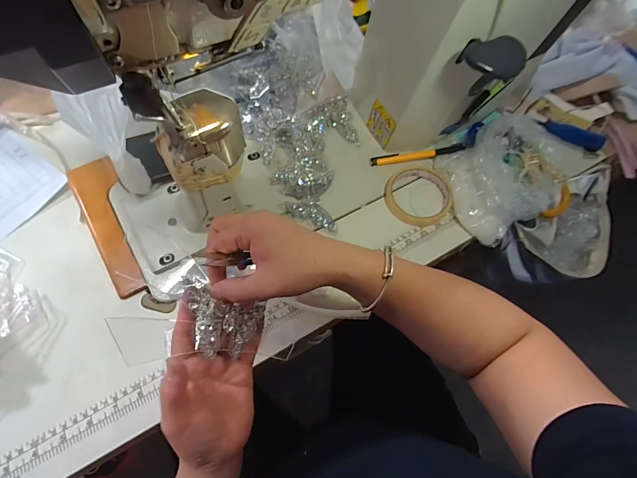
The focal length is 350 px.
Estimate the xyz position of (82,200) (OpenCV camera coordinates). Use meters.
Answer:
(-0.301, -0.049, 0.445)

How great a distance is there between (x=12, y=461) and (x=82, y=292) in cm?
16.9

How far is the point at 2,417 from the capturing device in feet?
1.153

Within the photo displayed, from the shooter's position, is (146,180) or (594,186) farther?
(594,186)

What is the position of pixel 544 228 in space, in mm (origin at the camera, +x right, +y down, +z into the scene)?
(316, -15, 487)

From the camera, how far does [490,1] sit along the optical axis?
30.2 centimetres

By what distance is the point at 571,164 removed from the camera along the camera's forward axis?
0.555 meters

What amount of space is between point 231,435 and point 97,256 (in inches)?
10.88

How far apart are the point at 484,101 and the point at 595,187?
0.817 feet

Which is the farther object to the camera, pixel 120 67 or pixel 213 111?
pixel 213 111

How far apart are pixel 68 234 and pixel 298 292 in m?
0.342

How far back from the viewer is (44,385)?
36.5 centimetres

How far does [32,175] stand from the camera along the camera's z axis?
0.479 meters

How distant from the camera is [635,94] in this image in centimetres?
61.2

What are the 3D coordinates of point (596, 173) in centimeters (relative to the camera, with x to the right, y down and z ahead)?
(43.2, -10.2, 54.0)

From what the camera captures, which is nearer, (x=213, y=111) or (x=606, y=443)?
(x=606, y=443)

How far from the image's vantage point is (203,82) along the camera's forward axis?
0.514m

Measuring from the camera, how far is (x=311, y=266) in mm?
275

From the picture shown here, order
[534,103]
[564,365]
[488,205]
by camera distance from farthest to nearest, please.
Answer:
[534,103]
[488,205]
[564,365]

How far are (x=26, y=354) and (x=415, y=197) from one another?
50.2 cm

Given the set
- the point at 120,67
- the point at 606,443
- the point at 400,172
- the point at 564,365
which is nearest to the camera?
the point at 120,67

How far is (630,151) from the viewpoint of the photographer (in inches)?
21.55

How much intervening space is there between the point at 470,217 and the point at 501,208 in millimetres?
41
